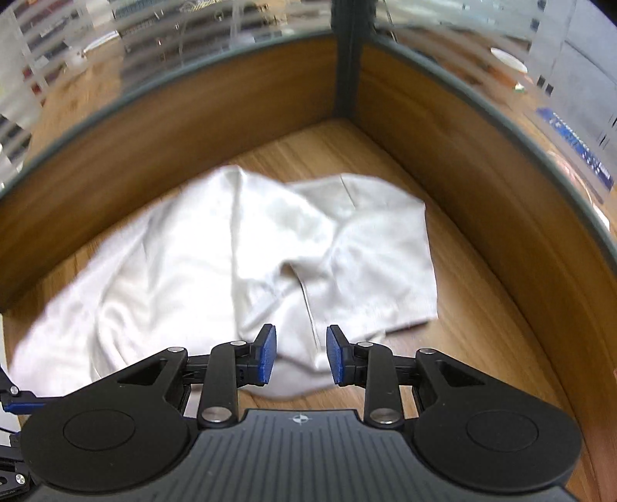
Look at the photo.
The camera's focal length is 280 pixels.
<question>I want to know how far the dark post at pixel column 347, row 58 is from the camera.</question>
<answer>approximately 27 cm</answer>
<question>depth check: the surface at column 526, row 339 vs the surface at column 348, row 125, which is farther</question>
<answer>the surface at column 348, row 125</answer>
<question>How far does the camera sit from the surface at column 132, row 133?</question>
<answer>approximately 22 cm</answer>
<question>I need to know: is the surface at column 545, row 310 over 10 cm from the camera?</question>
<answer>yes</answer>
<question>Could you estimate how far the surface at column 499, row 352 is from the camera?</question>
<answer>approximately 24 cm</answer>
<question>How far from the camera would you say the surface at column 444, row 312 is?</question>
<answer>approximately 27 cm</answer>
<question>What is the direct line distance between the dark post at pixel column 347, row 58 and the surface at column 132, row 133?</question>
<answer>approximately 25 cm</answer>
<question>How much is the distance from the surface at column 499, row 352 to the surface at column 444, row 312?</question>
<answer>approximately 8 cm</answer>
